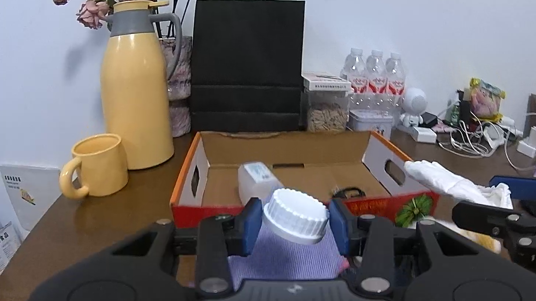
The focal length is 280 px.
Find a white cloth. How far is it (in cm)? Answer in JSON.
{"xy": [446, 182], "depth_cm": 16.9}
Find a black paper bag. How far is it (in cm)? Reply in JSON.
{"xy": [247, 66], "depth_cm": 59.3}
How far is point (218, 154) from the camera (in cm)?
47.9
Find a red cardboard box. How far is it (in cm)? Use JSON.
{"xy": [192, 180], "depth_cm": 35.1}
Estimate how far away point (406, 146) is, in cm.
66.1
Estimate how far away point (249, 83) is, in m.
0.606
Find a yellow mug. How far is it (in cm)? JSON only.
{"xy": [98, 165], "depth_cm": 34.4}
